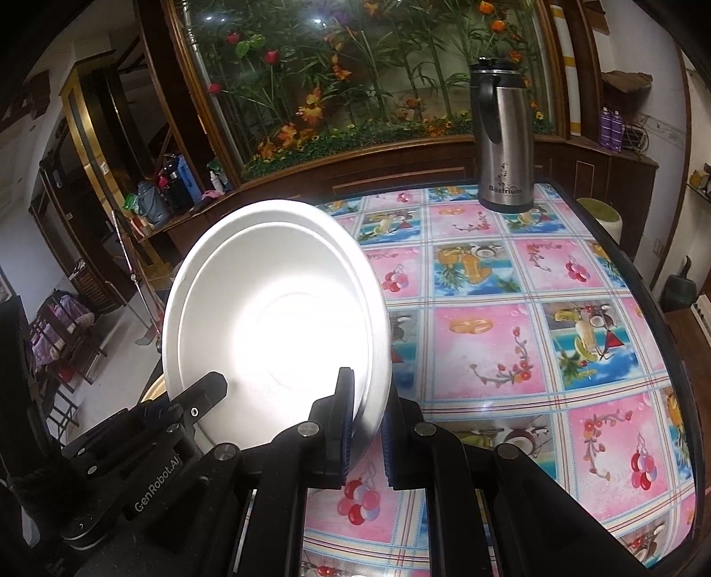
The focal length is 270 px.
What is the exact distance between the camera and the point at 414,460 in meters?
0.069

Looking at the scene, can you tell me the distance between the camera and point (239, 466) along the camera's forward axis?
0.062m

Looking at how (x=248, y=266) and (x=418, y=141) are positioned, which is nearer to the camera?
(x=248, y=266)

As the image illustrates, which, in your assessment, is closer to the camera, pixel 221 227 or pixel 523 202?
pixel 221 227

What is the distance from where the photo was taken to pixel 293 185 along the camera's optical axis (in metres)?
1.329

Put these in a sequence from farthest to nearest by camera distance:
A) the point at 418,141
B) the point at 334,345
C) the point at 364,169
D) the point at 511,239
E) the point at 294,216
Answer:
the point at 364,169
the point at 418,141
the point at 511,239
the point at 334,345
the point at 294,216

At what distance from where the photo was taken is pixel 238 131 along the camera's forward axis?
1.195 meters

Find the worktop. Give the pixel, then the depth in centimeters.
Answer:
(489, 337), 29.4 centimeters

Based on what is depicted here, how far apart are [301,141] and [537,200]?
46.32 inches

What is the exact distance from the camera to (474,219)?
478mm

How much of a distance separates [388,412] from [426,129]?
1.351 meters

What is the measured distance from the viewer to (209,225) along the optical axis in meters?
1.384

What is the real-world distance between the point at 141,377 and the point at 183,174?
1520 millimetres

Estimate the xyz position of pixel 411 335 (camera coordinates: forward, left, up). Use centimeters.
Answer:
(32.8, -5.9, -3.6)

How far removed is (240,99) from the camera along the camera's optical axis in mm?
1045

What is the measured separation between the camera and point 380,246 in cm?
48.3

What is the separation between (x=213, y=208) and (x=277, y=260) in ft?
5.062

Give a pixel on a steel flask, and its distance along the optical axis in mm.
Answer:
(502,138), 372 mm

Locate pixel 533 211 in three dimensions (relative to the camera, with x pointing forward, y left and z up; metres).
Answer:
(0.456, -0.347, 0.191)
